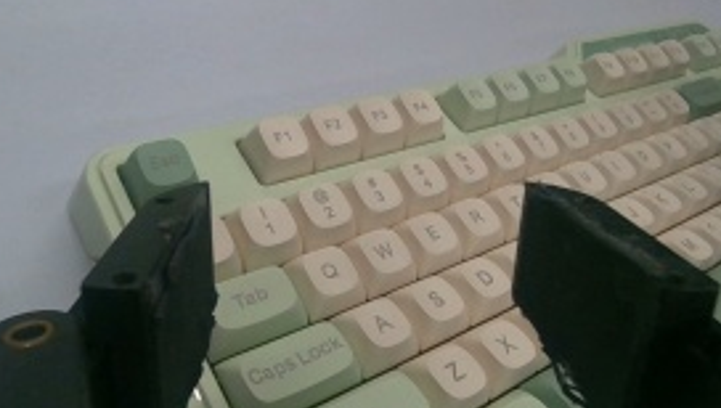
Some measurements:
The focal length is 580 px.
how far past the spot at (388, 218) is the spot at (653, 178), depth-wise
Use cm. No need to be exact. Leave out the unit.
6
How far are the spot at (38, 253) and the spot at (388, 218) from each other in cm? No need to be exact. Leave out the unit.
11
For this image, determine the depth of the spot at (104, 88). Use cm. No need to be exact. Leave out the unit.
23
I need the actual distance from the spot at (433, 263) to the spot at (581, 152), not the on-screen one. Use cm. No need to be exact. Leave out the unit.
9
